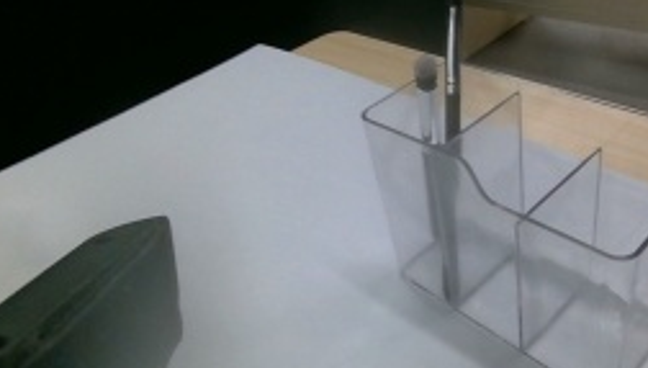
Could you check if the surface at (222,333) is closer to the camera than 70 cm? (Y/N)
Y
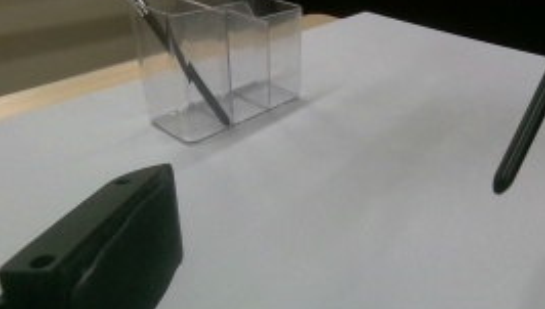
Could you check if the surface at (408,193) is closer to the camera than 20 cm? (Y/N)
N
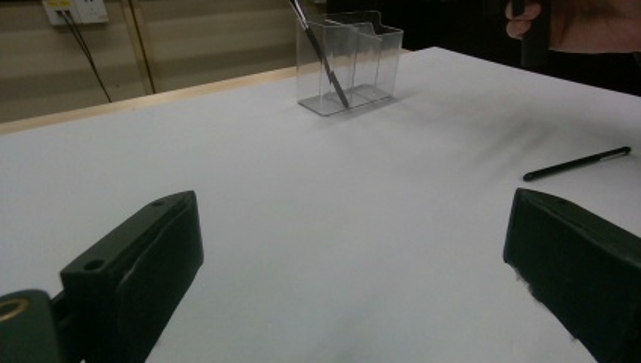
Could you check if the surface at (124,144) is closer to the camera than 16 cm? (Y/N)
N
